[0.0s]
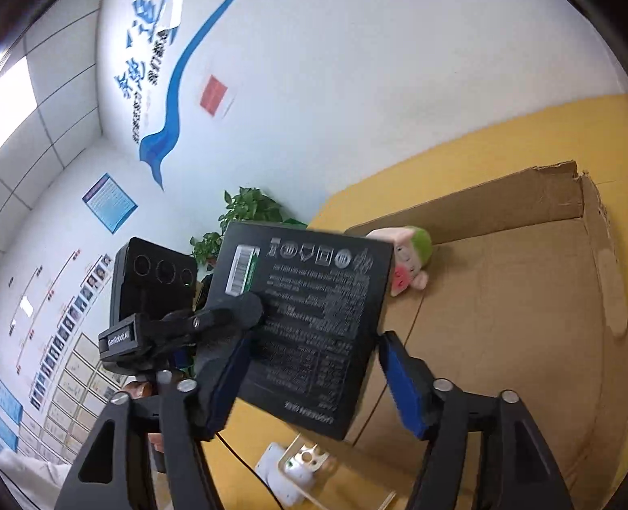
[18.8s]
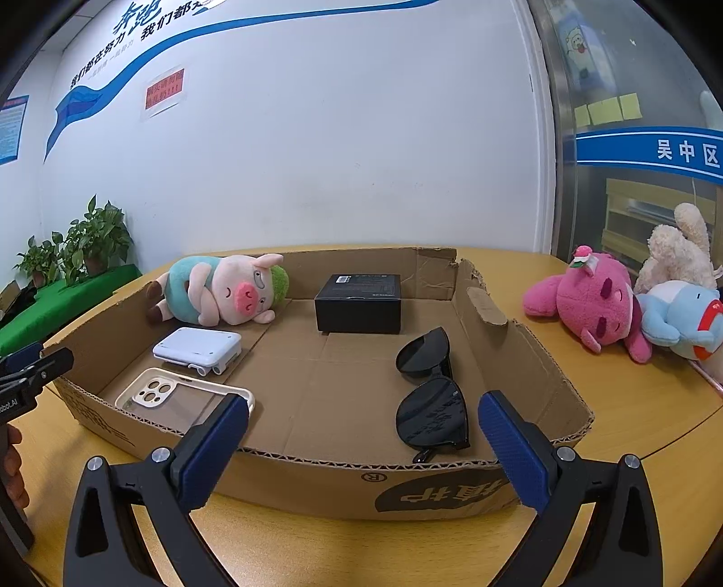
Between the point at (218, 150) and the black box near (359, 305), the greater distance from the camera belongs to the point at (218, 150).
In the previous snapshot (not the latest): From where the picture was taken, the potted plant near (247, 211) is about 127.2cm away.
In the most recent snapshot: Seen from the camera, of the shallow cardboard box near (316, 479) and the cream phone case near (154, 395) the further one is the cream phone case.
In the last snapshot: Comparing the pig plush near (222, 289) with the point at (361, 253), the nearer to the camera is the pig plush near (222, 289).
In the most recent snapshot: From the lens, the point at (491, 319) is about 21.6cm away.
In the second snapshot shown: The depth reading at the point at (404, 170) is 73.3cm.
